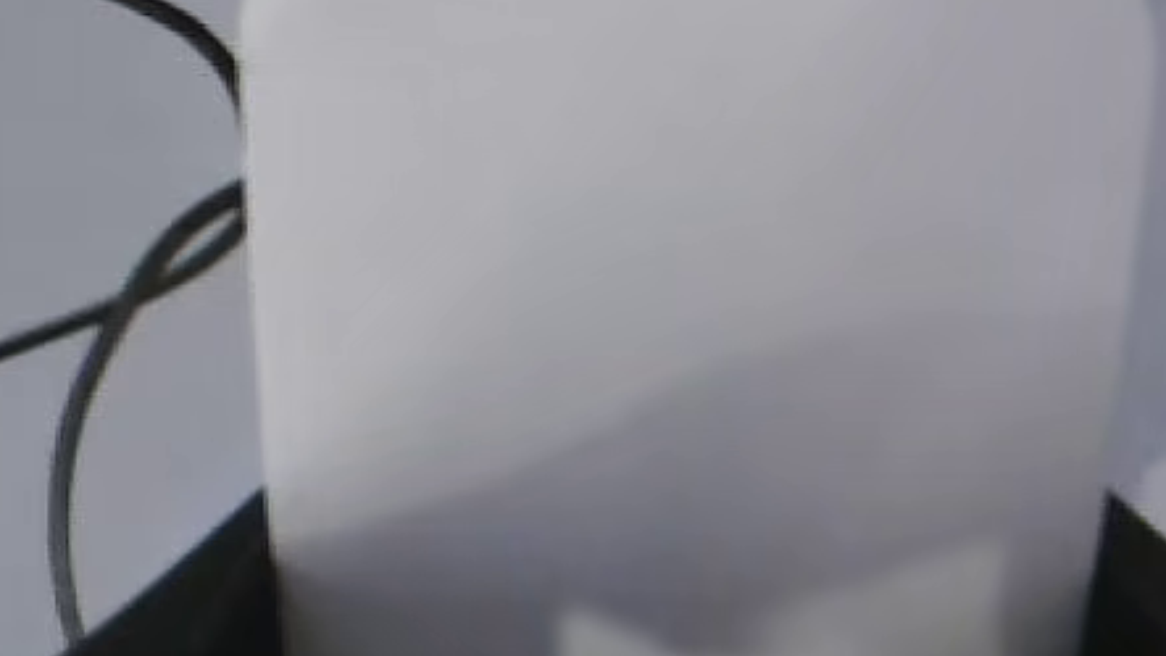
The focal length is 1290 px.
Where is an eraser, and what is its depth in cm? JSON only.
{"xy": [704, 288], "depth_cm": 8.8}
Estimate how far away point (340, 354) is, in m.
0.09
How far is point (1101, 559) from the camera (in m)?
0.10
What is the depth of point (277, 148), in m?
0.09
